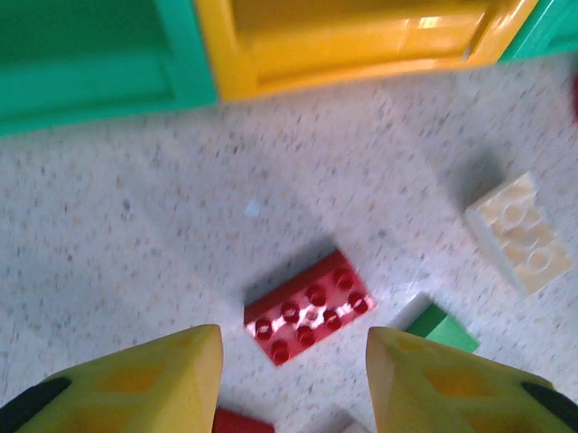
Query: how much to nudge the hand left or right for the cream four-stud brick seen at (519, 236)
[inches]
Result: Right: 4.6in.
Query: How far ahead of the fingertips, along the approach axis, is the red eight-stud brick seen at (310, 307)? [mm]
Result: 73mm.
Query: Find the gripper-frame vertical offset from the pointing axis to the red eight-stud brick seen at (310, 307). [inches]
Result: Down: 2.0in.
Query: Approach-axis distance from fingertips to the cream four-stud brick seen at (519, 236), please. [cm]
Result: 9.2cm.
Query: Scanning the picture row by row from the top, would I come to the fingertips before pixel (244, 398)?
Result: Yes.
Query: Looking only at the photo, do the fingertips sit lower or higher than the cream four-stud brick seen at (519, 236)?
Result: Lower.
